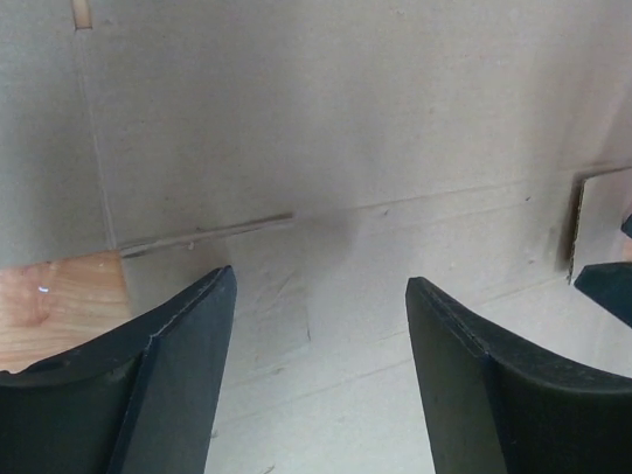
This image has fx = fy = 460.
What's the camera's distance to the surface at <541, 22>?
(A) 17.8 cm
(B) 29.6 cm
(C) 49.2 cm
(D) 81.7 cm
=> (A) 17.8 cm
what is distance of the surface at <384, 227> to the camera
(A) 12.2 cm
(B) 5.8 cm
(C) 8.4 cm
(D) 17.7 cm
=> (D) 17.7 cm
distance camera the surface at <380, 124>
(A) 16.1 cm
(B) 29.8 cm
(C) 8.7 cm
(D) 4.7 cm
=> (A) 16.1 cm
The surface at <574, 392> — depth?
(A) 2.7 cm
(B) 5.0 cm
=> (B) 5.0 cm
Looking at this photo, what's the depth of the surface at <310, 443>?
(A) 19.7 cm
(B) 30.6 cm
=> (A) 19.7 cm
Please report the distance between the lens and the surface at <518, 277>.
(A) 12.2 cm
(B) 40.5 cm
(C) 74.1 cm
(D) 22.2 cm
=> (D) 22.2 cm
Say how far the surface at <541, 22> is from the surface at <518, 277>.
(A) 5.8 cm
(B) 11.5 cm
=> (B) 11.5 cm
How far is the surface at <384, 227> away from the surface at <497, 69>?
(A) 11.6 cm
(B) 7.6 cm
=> (B) 7.6 cm
